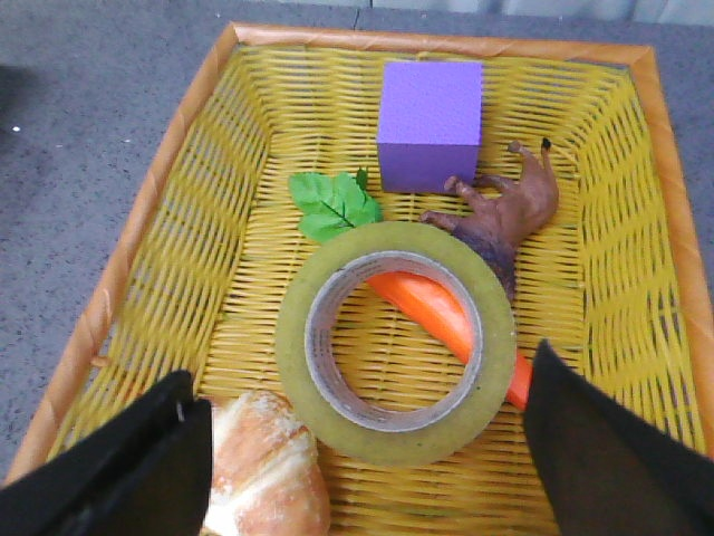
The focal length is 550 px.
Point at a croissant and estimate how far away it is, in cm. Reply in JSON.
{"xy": [269, 490], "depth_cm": 23.7}
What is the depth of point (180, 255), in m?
0.320
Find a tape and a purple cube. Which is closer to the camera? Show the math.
Tape: pixel (380, 436), depth ≈ 24.3 cm
Purple cube: pixel (430, 111), depth ≈ 32.2 cm
Depths: 24.3 < 32.2
Closer: tape
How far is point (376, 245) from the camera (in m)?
0.260
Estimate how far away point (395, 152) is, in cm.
32.2
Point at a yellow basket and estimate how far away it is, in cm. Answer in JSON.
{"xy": [281, 101], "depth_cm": 38.6}
